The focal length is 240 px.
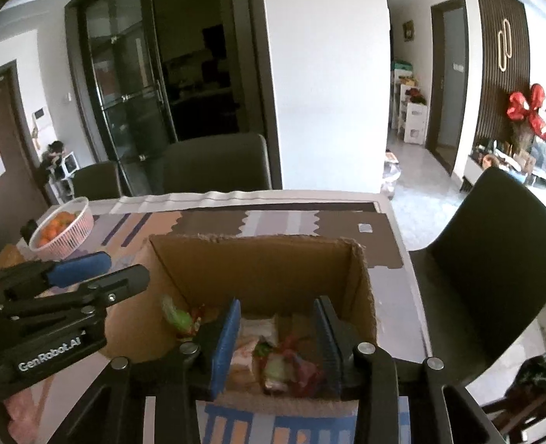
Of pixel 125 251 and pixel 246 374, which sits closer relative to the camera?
pixel 246 374

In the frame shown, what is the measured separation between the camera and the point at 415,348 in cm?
24.8

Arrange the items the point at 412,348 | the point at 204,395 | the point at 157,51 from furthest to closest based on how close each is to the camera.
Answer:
the point at 157,51, the point at 412,348, the point at 204,395

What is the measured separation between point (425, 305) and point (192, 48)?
1.812 m

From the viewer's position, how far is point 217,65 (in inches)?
51.10

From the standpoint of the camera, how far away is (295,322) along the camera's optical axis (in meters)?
0.294

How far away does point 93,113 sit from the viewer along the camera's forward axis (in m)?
1.401

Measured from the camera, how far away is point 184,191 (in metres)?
0.755

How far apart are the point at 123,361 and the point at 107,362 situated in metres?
0.338

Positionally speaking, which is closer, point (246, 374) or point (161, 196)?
point (246, 374)

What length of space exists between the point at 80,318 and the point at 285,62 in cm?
126.7

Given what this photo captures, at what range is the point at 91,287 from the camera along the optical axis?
0.100 meters

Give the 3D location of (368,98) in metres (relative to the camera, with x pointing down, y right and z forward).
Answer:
(-0.644, 0.485, 1.044)

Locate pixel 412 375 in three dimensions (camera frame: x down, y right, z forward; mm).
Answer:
(52, 48, 60)

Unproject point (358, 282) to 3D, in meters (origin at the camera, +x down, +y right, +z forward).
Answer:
(0.054, 0.077, 0.203)

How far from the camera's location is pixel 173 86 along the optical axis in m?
1.378

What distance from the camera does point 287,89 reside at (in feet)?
3.601

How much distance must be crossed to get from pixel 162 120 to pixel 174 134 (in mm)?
137

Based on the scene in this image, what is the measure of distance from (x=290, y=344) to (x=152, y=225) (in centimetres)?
45.2

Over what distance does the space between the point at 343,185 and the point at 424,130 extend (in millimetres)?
2398

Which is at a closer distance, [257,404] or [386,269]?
[257,404]

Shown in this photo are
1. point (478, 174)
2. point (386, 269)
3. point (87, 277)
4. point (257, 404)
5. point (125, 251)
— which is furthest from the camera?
point (478, 174)

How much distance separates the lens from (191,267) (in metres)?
0.271
